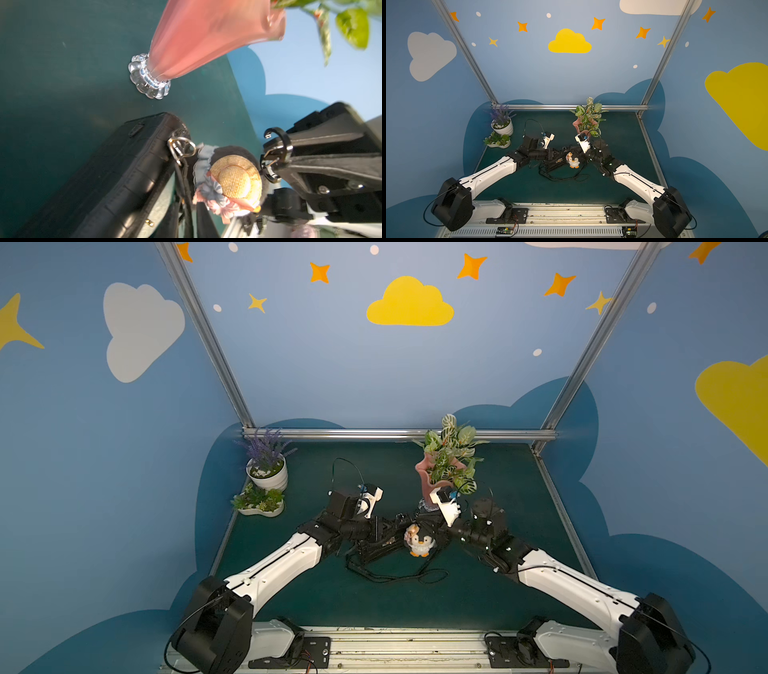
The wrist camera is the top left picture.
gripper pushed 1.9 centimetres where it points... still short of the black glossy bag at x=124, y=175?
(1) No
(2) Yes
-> 1
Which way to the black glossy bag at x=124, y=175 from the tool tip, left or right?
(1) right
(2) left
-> 2
